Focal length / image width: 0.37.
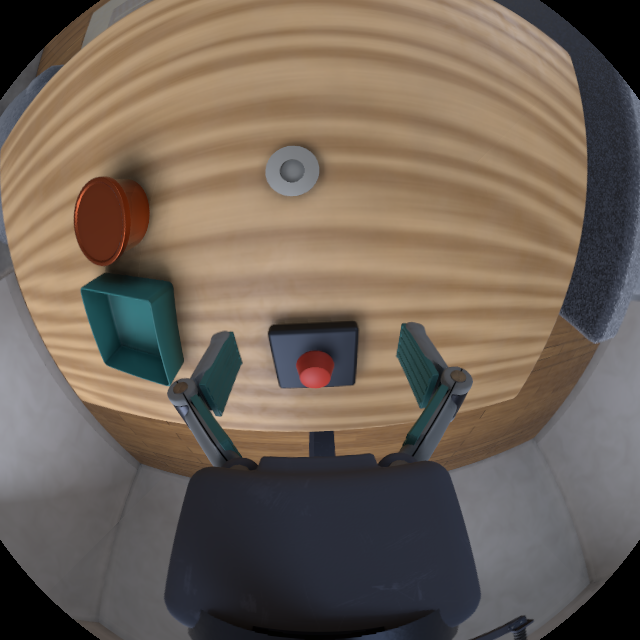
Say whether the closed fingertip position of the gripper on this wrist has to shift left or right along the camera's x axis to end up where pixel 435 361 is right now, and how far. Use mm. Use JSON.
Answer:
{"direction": "right", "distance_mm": 54}

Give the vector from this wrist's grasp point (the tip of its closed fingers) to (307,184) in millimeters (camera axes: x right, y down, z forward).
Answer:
(-11, -144, 62)

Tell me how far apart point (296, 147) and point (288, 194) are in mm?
49

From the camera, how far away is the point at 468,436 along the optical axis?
1859mm

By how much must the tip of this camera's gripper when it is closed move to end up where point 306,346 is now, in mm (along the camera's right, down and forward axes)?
(-15, 18, 144)

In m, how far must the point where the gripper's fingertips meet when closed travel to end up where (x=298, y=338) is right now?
0.140

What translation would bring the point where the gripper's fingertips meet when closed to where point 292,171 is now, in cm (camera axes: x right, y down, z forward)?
(-2.6, -16.0, 6.2)

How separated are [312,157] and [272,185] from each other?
47 mm

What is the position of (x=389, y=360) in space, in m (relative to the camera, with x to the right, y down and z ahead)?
(0.100, 0.058, 0.323)

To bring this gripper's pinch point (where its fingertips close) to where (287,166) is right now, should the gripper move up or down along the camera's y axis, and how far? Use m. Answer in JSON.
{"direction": "up", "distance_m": 0.165}

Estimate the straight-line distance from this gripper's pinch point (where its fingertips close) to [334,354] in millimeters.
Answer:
155

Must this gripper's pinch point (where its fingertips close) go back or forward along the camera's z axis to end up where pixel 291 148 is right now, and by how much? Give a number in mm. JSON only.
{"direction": "forward", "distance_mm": 43}

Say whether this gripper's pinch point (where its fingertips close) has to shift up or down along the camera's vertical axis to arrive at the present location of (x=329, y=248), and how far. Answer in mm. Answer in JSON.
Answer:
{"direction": "up", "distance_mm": 90}

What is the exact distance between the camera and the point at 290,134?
0.176 m

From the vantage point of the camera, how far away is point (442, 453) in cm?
200.5

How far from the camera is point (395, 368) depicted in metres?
0.332

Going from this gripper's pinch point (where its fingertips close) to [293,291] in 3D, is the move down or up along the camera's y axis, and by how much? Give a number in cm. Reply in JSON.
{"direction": "up", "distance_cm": 4.7}

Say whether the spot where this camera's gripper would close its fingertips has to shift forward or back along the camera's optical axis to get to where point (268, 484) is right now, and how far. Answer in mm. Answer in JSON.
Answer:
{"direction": "back", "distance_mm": 91}

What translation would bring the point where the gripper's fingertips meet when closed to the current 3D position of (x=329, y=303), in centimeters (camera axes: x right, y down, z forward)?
(1.2, -3.3, 13.9)

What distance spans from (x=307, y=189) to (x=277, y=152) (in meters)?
0.049
